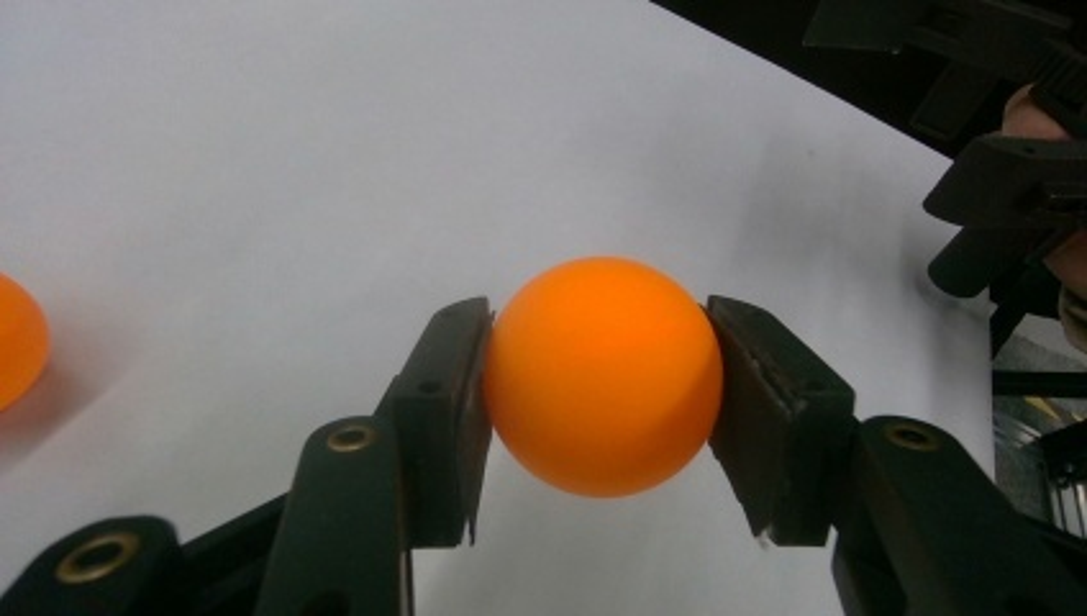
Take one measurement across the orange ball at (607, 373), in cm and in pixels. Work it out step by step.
Actual span ≈ 3.3 cm
Edge pixels: (506, 441), (700, 311)
Apparent span = √((700 − 506)² + (441 − 311)²) = 234 px
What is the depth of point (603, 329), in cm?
7.0
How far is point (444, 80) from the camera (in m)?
0.27
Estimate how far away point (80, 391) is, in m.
0.15
